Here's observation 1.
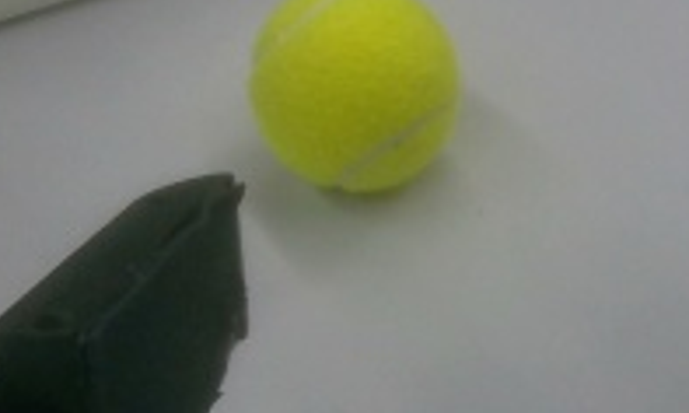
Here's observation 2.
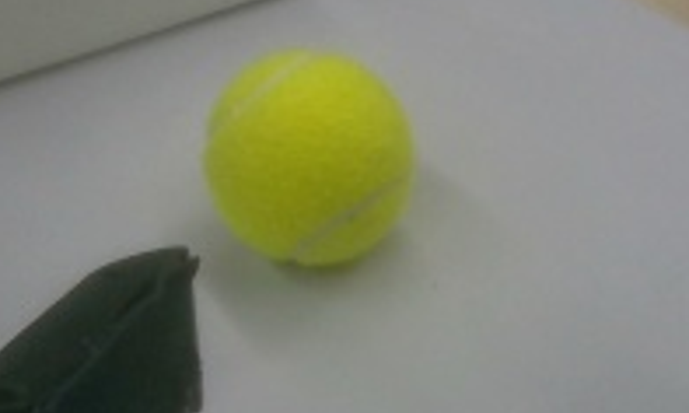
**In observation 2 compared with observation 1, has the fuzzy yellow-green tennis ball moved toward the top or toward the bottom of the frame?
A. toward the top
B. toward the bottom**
B. toward the bottom

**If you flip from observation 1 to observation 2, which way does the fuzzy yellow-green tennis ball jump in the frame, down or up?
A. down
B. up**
A. down

